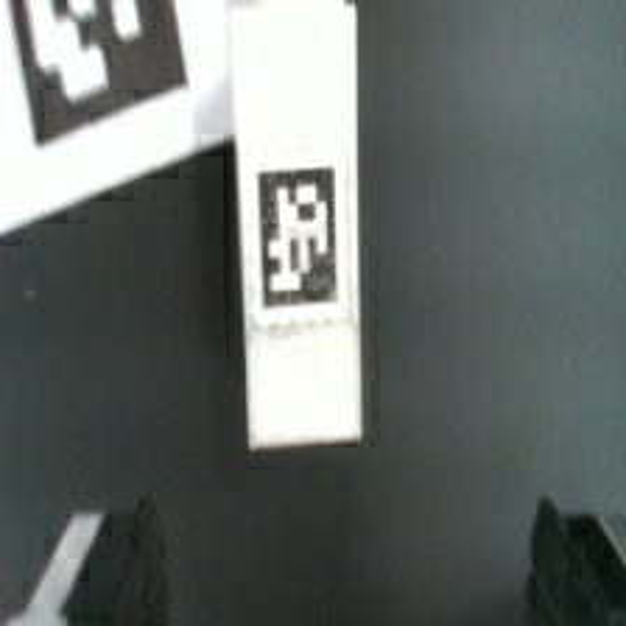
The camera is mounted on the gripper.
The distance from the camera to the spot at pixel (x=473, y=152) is 5.6 in.
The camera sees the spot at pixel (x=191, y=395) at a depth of 5.7 in.
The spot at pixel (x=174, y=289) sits 5.5 in from the camera.
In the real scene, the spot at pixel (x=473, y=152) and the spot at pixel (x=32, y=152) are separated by 5.4 in, point to point.
